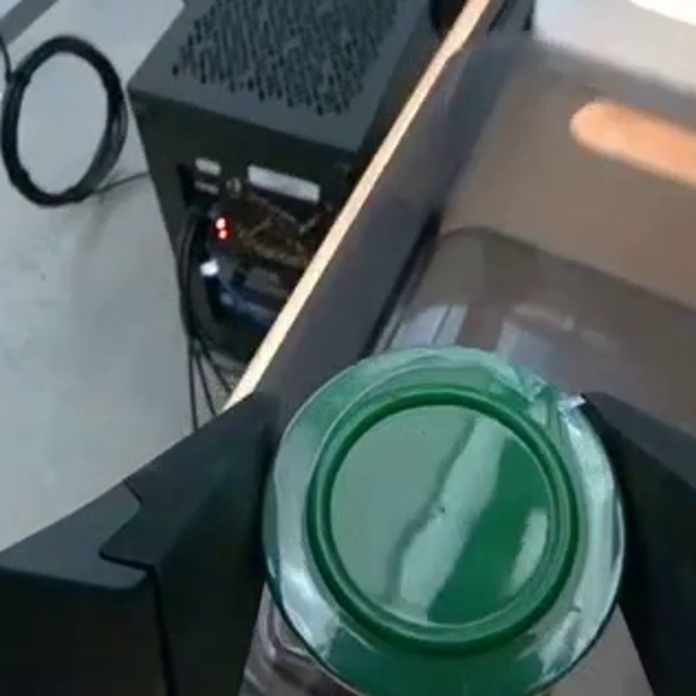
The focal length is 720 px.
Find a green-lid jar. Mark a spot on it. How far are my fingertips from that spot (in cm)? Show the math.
Where the fingertips would meet: pixel (428, 435), depth ≈ 11.0 cm
Green-lid jar: pixel (439, 496), depth ≈ 8.3 cm
Forward = object depth - fingertip depth = 8.3 - 11.0 = -2.7 cm
Right of the fingertips ≈ -0.1 cm
Down from the fingertips ≈ 0.3 cm
Straight-line distance = √(forward² + right² + down²) = √((-2.7)² + (-0.1)² + 0.3²) = 2.7 cm
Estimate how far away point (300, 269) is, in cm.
84.3
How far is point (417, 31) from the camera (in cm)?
76.0
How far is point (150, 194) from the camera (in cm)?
132.8
